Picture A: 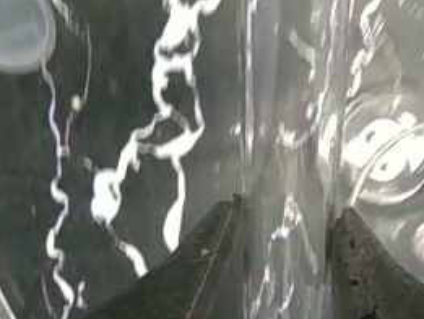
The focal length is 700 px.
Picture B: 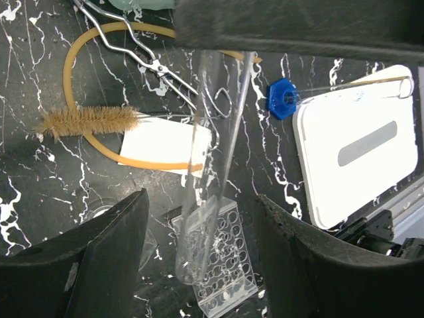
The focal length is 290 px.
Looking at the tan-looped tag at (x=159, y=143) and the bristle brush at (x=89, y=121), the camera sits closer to the bristle brush.
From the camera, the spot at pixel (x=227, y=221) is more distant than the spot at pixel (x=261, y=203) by 0.251 m.
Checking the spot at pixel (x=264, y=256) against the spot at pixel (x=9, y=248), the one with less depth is the spot at pixel (x=264, y=256).
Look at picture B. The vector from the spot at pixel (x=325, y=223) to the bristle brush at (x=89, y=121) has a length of 0.383 m.
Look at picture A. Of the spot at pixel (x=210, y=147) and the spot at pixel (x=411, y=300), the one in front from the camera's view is the spot at pixel (x=411, y=300).
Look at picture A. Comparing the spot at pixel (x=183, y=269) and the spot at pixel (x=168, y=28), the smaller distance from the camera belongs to the spot at pixel (x=183, y=269).
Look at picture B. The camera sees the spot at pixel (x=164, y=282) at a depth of 0.350 m.
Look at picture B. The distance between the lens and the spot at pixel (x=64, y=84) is 0.269 m.
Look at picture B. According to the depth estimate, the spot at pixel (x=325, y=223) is 0.465 m from the camera.
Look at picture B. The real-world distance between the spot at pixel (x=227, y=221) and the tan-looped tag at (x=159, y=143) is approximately 0.143 m.
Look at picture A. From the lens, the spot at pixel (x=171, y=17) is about 0.261 m away.
